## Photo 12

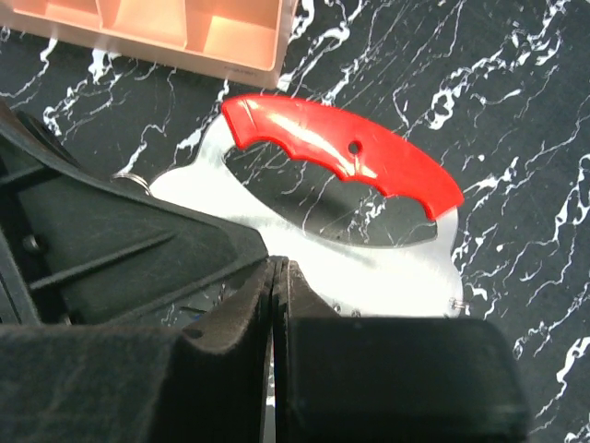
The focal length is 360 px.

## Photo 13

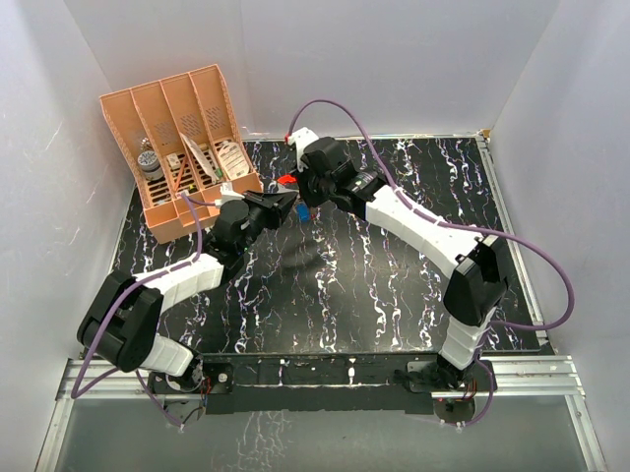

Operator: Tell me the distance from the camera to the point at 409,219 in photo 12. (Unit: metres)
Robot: The point at 409,219 in photo 12 sits about 0.355 m away.
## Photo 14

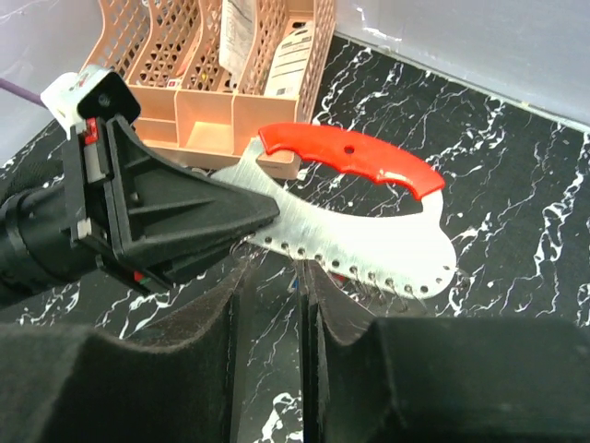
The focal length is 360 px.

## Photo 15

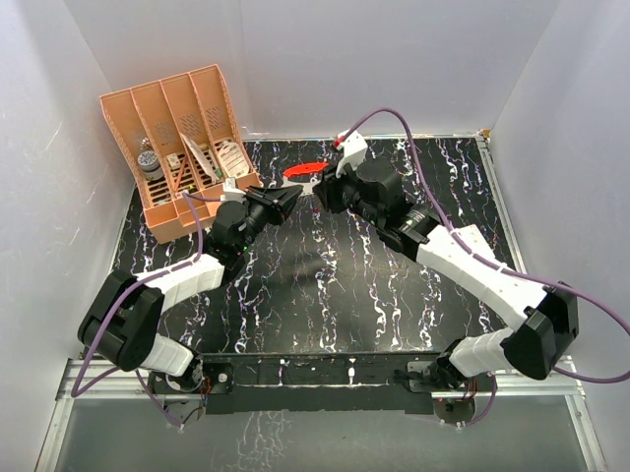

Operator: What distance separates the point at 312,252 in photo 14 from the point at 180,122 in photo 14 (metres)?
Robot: Around 0.366 m, point to point.
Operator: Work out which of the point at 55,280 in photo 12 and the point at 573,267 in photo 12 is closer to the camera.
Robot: The point at 55,280 in photo 12 is closer to the camera.
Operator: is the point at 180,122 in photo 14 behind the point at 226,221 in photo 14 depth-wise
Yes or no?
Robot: yes
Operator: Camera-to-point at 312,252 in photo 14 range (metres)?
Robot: Maybe 0.197 m.
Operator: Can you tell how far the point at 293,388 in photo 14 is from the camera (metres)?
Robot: It's 0.391 m away.
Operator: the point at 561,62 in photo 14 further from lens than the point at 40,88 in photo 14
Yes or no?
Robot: no
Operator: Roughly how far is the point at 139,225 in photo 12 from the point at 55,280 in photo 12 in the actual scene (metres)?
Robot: Close to 0.032 m.
